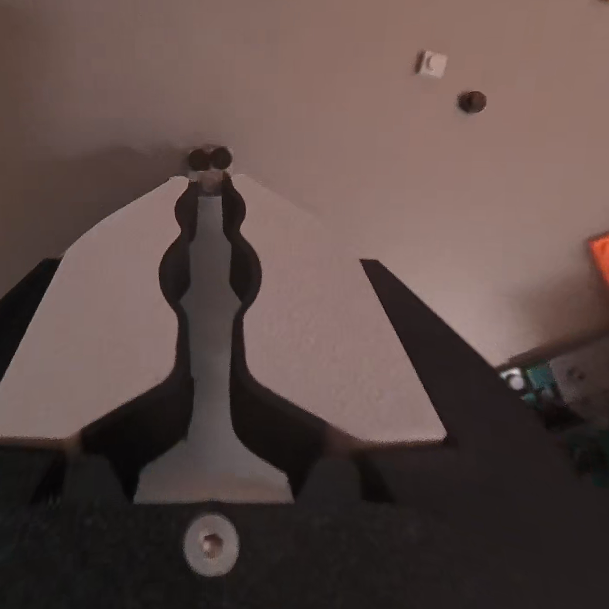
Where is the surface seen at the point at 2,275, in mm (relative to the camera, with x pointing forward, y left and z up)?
(162, 115, 11)

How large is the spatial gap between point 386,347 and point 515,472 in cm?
2.2

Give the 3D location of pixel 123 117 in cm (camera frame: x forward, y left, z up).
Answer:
(15.8, 6.7, 7.0)

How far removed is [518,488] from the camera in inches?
2.75

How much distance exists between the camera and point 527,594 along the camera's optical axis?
5.8cm

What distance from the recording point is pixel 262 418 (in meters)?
0.075

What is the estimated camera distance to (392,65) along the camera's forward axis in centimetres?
17.0

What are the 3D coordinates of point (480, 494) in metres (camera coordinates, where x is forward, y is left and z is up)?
(0.068, -0.020, -0.022)

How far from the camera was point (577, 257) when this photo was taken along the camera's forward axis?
0.195 metres

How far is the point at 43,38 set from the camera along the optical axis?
0.147m

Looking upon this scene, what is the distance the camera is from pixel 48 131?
0.506 ft

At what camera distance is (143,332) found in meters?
0.078

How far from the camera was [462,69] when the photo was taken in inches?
6.88
